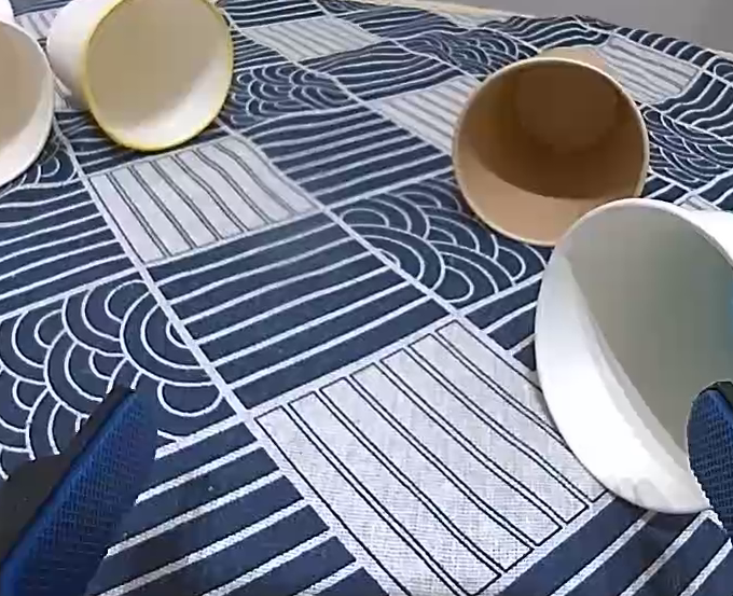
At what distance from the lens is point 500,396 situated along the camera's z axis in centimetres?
18.1

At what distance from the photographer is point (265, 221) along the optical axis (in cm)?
24.3

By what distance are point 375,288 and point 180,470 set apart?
89 mm

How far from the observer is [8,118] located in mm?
258

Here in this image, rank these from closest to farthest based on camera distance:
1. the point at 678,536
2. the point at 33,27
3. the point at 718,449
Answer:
1. the point at 718,449
2. the point at 678,536
3. the point at 33,27

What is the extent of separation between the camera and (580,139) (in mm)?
250

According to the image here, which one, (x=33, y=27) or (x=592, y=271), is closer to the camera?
(x=592, y=271)

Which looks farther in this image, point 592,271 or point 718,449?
point 592,271

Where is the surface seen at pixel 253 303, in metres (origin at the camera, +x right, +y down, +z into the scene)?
(-0.035, 0.002, 0.207)

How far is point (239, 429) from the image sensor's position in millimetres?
169

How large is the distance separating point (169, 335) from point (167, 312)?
11 mm

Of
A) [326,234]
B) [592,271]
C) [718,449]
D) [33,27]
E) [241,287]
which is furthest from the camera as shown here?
[33,27]

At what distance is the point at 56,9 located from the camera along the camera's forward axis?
461 millimetres

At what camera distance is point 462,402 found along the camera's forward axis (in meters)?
0.18

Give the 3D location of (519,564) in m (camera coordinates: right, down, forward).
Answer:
(0.034, 0.062, 0.141)

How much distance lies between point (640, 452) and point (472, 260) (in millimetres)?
93

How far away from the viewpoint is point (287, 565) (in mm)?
139

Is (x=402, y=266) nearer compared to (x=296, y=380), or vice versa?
(x=296, y=380)

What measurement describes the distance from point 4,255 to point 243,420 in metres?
0.12

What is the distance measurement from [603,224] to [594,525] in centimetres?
7.4

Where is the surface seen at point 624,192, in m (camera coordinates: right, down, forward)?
(0.094, -0.037, 0.228)

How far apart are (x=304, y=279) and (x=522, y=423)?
0.09 meters

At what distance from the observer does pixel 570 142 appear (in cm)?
25.5
